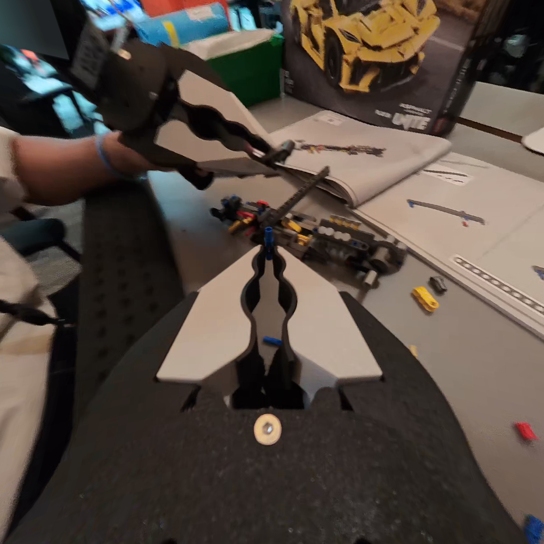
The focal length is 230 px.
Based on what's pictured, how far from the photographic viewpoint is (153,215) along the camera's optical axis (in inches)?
12.03

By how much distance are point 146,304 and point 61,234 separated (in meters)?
0.32

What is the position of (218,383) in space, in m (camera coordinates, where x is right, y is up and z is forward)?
(-0.015, -0.032, 0.066)

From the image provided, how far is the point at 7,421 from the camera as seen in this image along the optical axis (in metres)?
0.20

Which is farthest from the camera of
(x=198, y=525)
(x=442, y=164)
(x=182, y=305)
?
(x=442, y=164)

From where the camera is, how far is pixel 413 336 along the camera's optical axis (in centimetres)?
18.7

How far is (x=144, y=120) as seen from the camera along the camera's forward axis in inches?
7.37

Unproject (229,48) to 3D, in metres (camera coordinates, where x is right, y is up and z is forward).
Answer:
(-0.085, 0.451, 0.460)

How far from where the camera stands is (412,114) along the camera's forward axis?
13.70 inches

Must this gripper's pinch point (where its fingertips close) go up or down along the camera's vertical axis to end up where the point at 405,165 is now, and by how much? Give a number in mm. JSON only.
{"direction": "up", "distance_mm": 127}

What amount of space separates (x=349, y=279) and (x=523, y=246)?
17.0 cm

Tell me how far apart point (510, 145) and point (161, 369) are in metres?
0.50

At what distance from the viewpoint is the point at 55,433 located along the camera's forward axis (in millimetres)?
212

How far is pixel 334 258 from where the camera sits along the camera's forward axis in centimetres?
24.6

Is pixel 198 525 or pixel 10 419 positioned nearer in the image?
pixel 198 525

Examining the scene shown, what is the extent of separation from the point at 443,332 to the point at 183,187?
1.263 ft

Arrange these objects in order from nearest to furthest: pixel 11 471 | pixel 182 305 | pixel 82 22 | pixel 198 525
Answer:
1. pixel 198 525
2. pixel 182 305
3. pixel 82 22
4. pixel 11 471

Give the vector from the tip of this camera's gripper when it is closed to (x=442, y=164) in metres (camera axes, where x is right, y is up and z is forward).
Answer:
(0.235, 0.132, 0.160)

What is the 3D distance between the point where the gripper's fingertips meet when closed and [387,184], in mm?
222

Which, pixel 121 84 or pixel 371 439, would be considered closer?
pixel 371 439

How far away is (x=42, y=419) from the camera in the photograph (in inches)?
8.44

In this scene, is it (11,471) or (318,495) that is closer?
(318,495)

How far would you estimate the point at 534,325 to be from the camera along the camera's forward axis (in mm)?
178

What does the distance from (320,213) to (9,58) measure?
5.383ft

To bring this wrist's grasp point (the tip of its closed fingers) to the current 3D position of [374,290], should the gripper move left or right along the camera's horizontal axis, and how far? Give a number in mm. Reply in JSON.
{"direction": "right", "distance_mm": 98}

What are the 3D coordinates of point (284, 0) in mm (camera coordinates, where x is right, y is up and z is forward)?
(23, 522, 438)

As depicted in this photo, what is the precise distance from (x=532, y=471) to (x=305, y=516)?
189 millimetres
